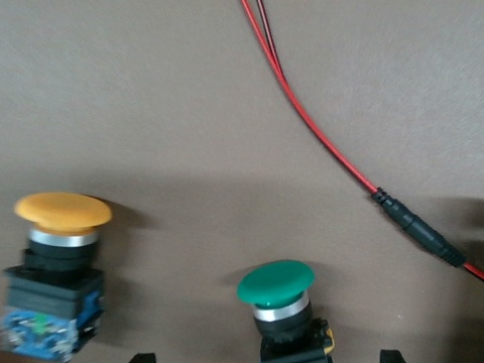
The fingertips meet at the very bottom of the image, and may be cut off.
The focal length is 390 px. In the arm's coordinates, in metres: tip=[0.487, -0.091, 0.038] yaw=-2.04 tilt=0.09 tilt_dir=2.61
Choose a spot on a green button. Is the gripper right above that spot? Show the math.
Green button: at (289, 346)
Where the gripper would land: (273, 334)
Gap right in the image ≈ 0.008 m
Gap up in the image ≈ -0.007 m
Image right, in the arm's axes = (cos(yaw), sin(yaw)) = (cos(-2.04), sin(-2.04)) = (-0.452, -0.892)
Image up, in the arm's axes = (-sin(yaw), cos(yaw)) = (0.892, -0.452)
Move = gap right × image right + gap up × image up = 0.008 × (-0.452, -0.892) + (-0.007) × (0.892, -0.452) = (-0.010, -0.004) m
New position = tip + move = (0.487, -0.091) + (-0.010, -0.004) = (0.477, -0.095) m
Length of the move = √((-0.010)² + (-0.004)²) = 0.011 m
Lined up (within 0.02 m)? 0.011 < 0.02, so yes
